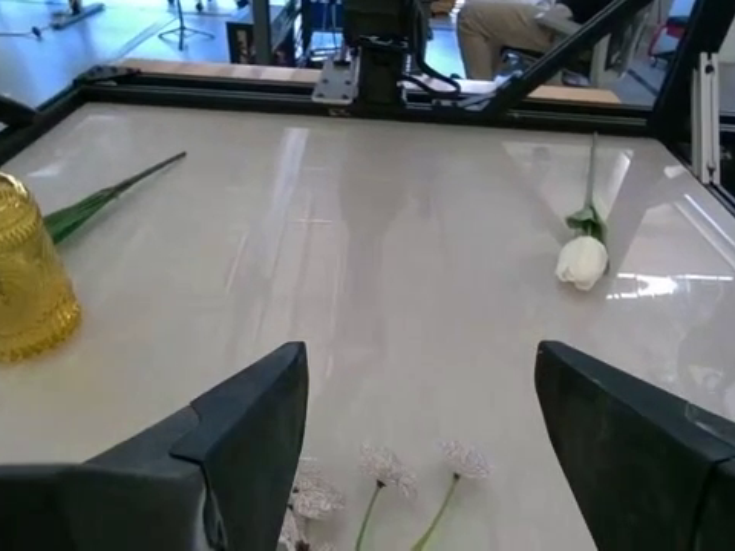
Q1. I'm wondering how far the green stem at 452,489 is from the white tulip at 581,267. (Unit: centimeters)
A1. That's roughly 20.9cm.

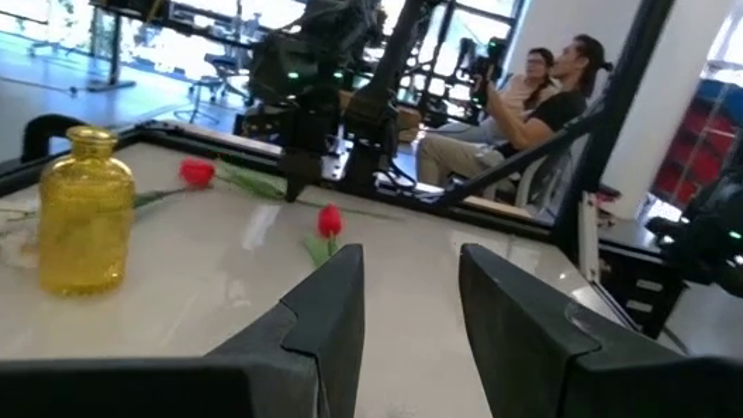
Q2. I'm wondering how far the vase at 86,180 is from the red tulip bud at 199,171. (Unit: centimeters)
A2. That's roughly 29.3cm.

